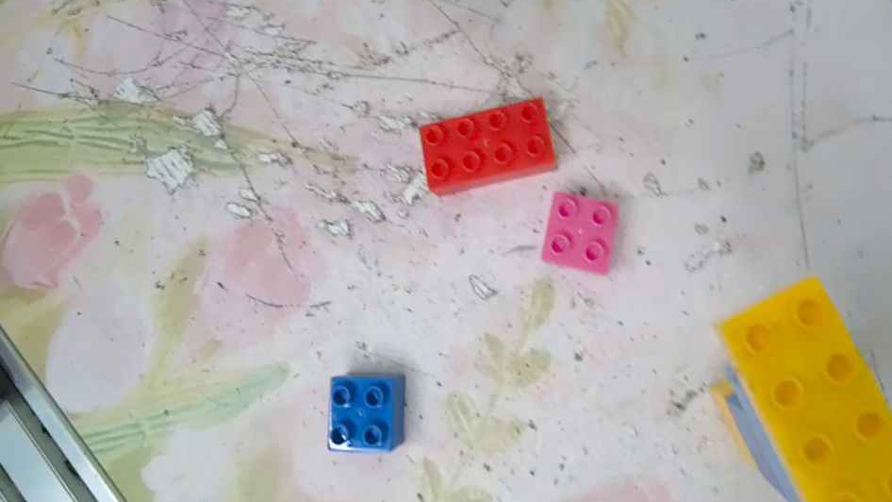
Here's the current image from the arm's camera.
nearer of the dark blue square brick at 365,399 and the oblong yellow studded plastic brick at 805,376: the oblong yellow studded plastic brick
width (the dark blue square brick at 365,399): 0.034 meters
